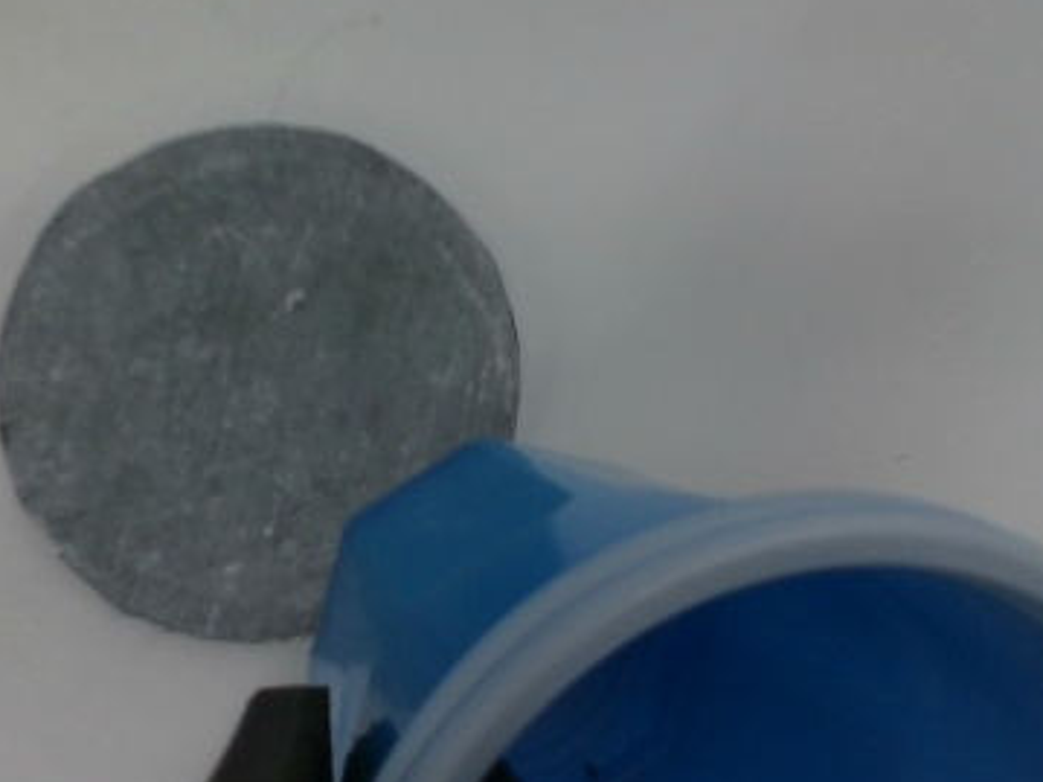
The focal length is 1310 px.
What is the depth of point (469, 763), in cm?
10.3
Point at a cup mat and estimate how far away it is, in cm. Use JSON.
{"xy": [251, 417], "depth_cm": 21.9}
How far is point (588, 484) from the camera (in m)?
0.220
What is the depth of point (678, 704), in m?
0.191
